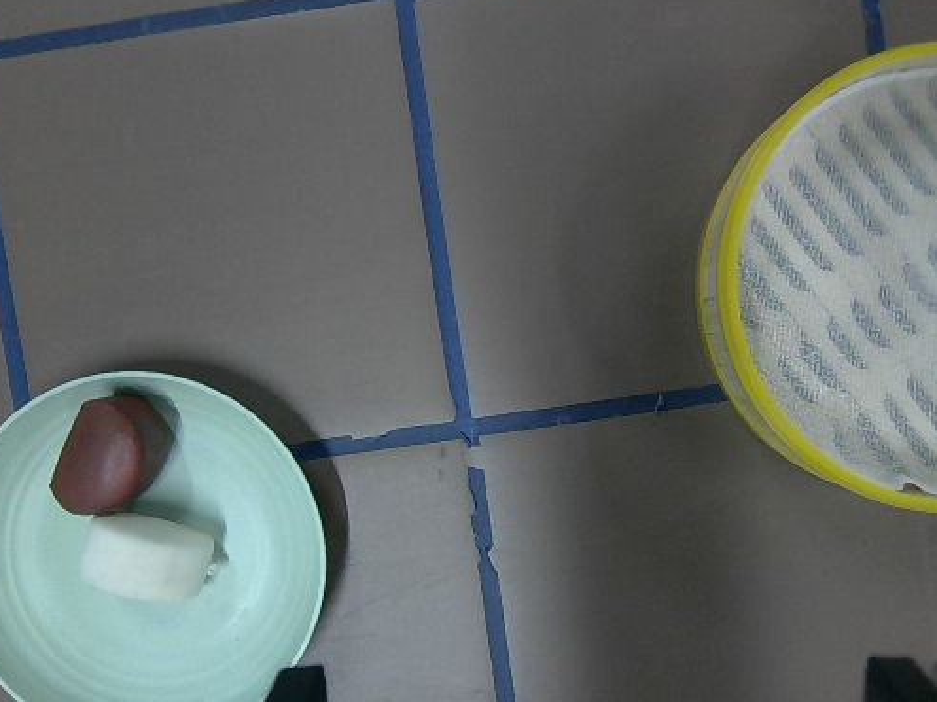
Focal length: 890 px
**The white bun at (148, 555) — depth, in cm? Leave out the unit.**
46.2

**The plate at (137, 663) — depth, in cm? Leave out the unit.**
49.6

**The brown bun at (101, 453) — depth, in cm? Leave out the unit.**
45.8

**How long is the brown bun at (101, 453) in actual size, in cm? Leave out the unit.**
6.6

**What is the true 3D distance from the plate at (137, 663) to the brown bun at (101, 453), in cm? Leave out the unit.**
12.8

